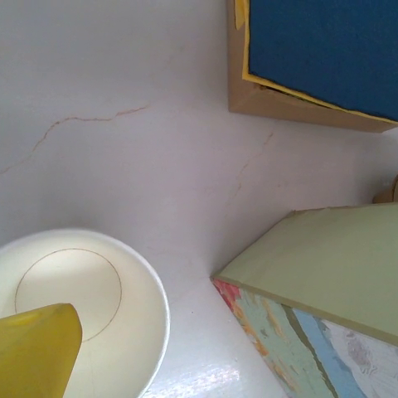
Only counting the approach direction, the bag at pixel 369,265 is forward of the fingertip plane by 6.3 cm.
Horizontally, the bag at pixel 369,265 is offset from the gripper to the right.
